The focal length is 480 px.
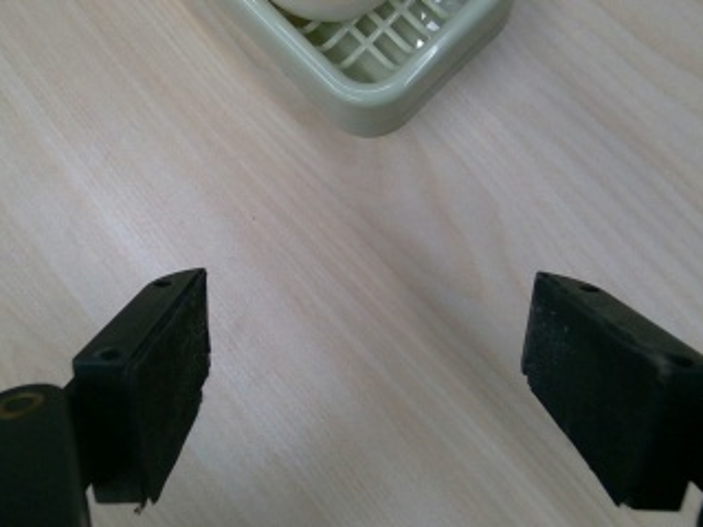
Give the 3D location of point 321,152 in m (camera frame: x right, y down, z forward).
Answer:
(-0.012, -0.044, 0.189)

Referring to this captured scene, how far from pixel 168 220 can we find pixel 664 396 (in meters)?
0.176

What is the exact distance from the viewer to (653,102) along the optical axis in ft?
0.597

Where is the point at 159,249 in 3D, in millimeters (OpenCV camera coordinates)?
(-80, -6, 193)

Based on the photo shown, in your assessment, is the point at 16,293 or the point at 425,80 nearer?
the point at 425,80

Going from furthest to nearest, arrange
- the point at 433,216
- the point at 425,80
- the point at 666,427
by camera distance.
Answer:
1. the point at 433,216
2. the point at 425,80
3. the point at 666,427

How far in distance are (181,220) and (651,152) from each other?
0.597 ft

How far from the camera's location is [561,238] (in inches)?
7.27

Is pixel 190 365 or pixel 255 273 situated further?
pixel 255 273

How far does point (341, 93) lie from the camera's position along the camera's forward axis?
0.156m

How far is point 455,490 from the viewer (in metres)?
0.188

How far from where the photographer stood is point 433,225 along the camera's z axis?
0.187 meters

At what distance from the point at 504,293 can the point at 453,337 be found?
2.5 cm

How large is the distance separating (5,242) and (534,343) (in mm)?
213

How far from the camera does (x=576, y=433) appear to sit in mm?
87

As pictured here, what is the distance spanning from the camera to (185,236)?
7.57 inches

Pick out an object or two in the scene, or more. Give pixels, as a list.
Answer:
- dish (328,5)

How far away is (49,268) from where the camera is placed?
196 millimetres
